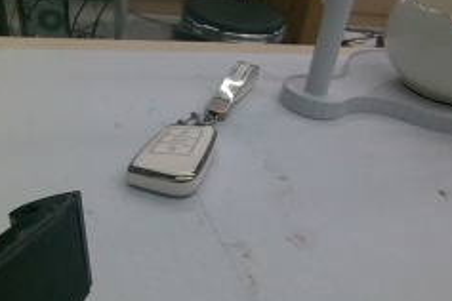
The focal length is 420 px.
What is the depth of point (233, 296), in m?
0.19
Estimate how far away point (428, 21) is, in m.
0.34
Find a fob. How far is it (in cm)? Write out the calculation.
Position in the image: (166, 170)
Edge pixels: (143, 148), (206, 165)
Apparent size = √((206 − 143)² + (165 − 148)²) = 65 px
Actual size ≈ 3.9 cm
Distance = focal length × actual size ÷ apparent size = 420 × 3.9 ÷ 65 = 25.2 cm
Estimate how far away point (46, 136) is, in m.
0.27
